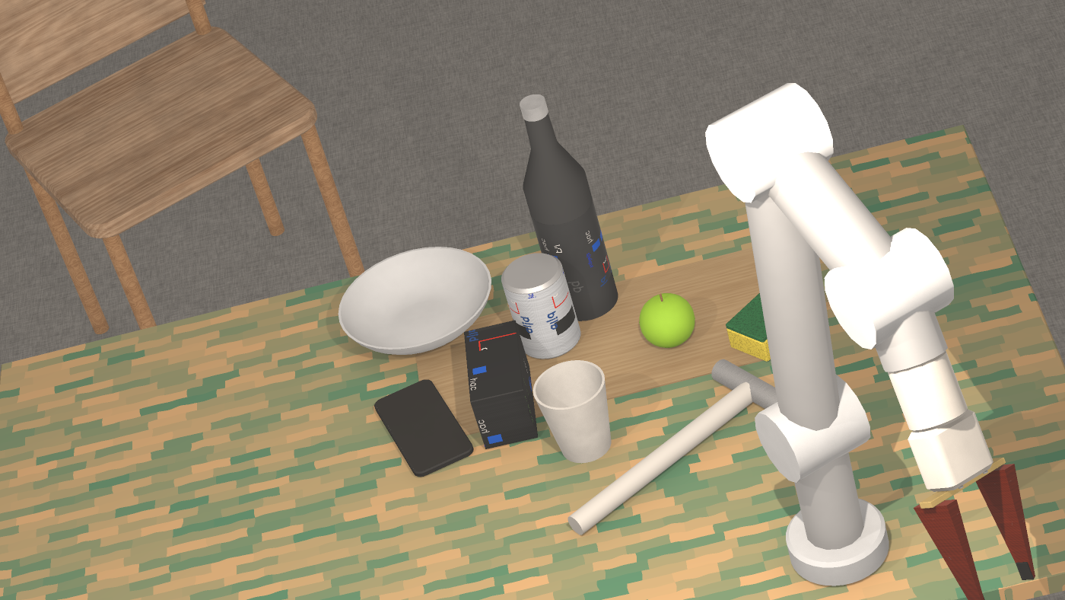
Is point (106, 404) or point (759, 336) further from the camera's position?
point (106, 404)

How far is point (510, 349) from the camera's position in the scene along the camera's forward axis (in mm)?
3059

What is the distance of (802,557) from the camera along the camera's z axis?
9.031ft

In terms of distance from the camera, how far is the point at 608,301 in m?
3.187

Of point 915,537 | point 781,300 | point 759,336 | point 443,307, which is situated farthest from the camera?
point 443,307

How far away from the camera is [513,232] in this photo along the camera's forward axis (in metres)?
4.797

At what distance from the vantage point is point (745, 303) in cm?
314.5

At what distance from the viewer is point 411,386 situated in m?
3.156

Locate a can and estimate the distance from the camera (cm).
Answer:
[541,305], 309.4 cm

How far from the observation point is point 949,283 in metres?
2.385

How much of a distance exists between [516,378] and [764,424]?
1.400 ft

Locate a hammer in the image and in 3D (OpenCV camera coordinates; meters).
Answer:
[678, 442], at (0.164, 0.160, 2.949)

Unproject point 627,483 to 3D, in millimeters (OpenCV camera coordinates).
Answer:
(106, 203, 2917)

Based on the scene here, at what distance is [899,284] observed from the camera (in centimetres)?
236.8

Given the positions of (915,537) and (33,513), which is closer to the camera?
(915,537)

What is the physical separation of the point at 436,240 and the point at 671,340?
178.8 centimetres

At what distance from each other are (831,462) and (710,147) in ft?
1.360

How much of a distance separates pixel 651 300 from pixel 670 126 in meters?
1.877

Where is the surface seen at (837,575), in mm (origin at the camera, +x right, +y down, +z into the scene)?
(318, 286, 2742)
